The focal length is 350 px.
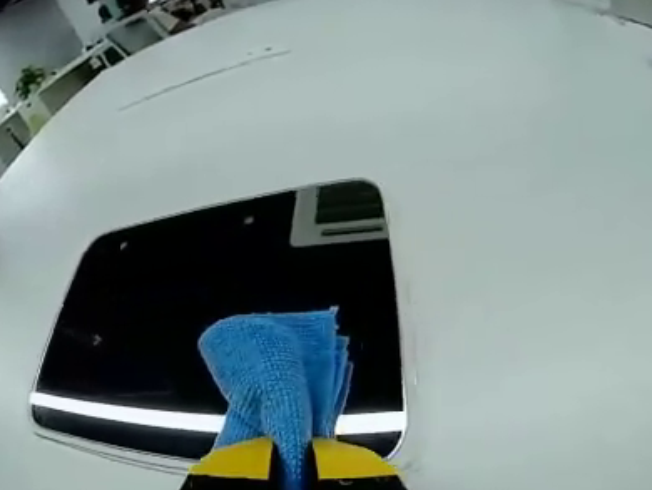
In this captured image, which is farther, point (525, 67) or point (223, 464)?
point (525, 67)

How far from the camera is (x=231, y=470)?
0.074 m

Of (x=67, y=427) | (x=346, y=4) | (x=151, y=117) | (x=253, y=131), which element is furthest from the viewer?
(x=346, y=4)

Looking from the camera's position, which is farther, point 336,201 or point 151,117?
point 151,117

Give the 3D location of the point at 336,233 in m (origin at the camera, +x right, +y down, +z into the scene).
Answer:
(0.006, -0.006, 0.189)

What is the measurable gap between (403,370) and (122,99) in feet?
2.098

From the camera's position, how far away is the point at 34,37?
3054mm

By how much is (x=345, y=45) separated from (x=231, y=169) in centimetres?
27.3

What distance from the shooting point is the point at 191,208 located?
0.800ft

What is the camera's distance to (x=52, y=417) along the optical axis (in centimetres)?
14.5

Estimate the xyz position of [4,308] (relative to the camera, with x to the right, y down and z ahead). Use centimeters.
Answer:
(-30.9, 5.3, 23.1)

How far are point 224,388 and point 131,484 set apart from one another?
85mm

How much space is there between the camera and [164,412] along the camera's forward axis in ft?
0.460

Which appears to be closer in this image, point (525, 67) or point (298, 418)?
point (298, 418)

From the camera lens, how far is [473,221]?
0.187 meters

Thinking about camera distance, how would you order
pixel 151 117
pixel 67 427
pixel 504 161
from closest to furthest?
1. pixel 67 427
2. pixel 504 161
3. pixel 151 117

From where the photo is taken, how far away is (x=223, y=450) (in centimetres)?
8.2

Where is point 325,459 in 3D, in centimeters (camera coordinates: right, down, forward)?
(0.2, 5.8, 8.4)

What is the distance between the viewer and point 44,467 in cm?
12.8

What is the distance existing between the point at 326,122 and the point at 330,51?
0.195m

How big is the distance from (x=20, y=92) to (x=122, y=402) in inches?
193.64

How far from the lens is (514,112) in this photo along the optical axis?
0.829 ft

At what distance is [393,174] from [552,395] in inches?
6.25
